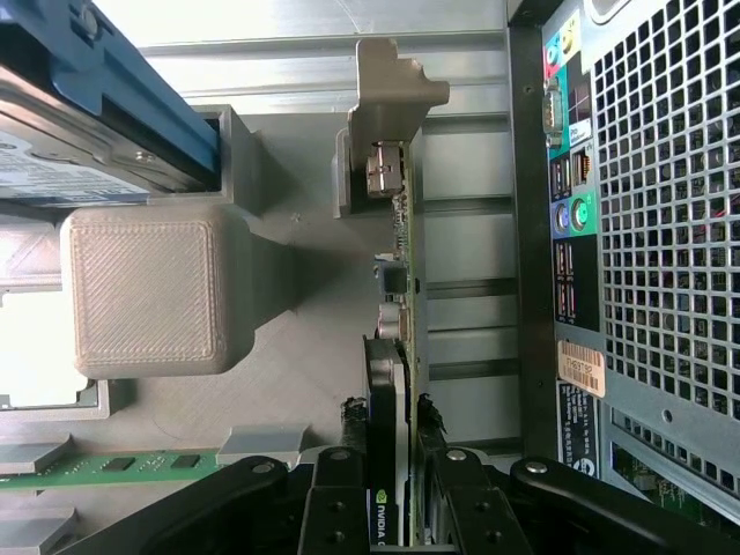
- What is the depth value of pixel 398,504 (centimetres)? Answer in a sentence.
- Pixel 398,504 has a depth from the camera of 13 centimetres.
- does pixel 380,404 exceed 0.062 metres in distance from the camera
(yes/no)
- yes
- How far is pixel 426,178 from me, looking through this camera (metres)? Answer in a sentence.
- Pixel 426,178 lies at roughly 0.22 metres from the camera.
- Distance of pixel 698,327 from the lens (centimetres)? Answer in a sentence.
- Pixel 698,327 lies at roughly 12 centimetres from the camera.
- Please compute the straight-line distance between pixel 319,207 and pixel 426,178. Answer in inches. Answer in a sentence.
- A straight line from pixel 319,207 to pixel 426,178 would be 2 inches long.
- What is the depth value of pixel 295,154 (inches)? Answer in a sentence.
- Pixel 295,154 sits 9 inches from the camera.
